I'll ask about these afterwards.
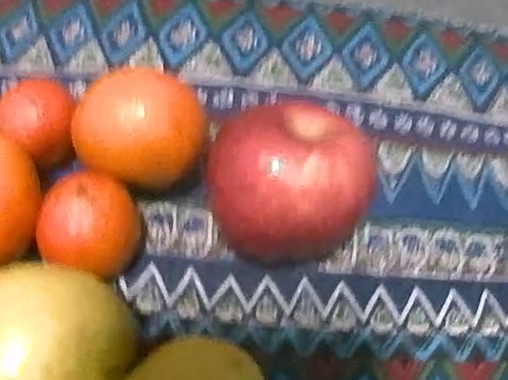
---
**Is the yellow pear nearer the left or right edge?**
Left

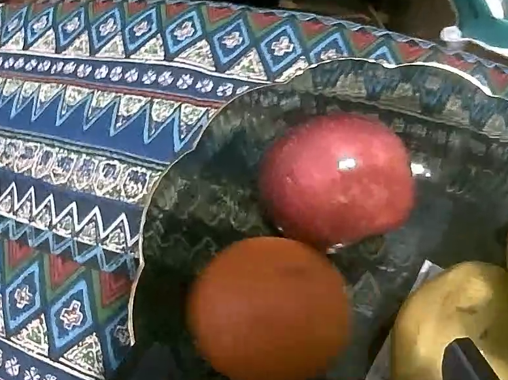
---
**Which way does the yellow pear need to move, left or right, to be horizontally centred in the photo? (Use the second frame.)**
Left

